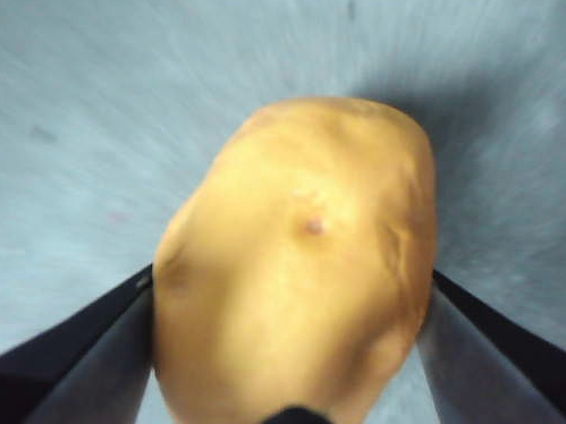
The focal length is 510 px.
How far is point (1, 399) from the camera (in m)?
0.065
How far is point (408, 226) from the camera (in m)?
0.100
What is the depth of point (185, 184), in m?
0.187
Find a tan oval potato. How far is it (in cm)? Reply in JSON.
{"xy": [293, 266], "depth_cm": 9.2}
